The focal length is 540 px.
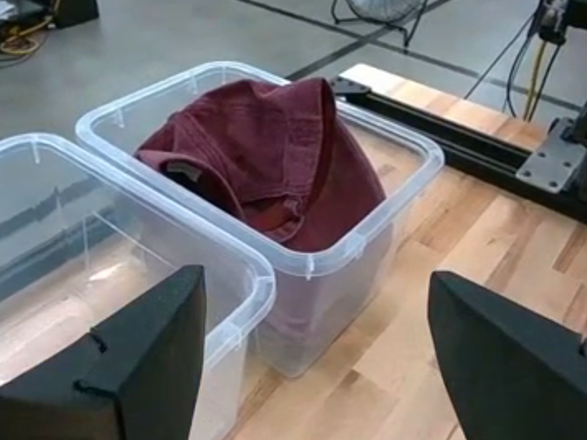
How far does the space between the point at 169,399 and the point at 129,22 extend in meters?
3.348

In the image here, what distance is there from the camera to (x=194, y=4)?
3345 millimetres

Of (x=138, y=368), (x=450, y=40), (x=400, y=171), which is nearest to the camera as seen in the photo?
(x=138, y=368)

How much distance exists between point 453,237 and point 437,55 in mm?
2604

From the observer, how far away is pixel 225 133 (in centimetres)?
46.9

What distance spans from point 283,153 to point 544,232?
0.321 meters

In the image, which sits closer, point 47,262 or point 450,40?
point 47,262

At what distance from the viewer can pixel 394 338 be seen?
468 millimetres

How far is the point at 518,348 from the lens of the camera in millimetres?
76

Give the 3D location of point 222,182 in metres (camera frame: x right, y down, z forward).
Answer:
(-0.054, -0.028, 0.400)

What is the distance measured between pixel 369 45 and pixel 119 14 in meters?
1.518

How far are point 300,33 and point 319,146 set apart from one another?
110.52 inches

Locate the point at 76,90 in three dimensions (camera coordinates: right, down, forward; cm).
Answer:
(-101.4, -60.8, 244.4)

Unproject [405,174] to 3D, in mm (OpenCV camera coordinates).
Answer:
(92, -38, 441)

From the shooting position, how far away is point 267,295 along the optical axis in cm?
29.7

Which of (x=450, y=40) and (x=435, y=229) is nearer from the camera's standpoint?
(x=435, y=229)

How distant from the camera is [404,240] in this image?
56.3 cm

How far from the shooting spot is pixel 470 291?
9.5cm

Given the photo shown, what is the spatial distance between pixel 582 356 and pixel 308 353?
0.349 m

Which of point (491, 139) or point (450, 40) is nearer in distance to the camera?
point (491, 139)

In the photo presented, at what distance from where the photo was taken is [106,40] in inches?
112.99

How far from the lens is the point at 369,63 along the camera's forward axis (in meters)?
2.818

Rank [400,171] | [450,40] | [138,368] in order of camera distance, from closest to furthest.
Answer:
[138,368]
[400,171]
[450,40]
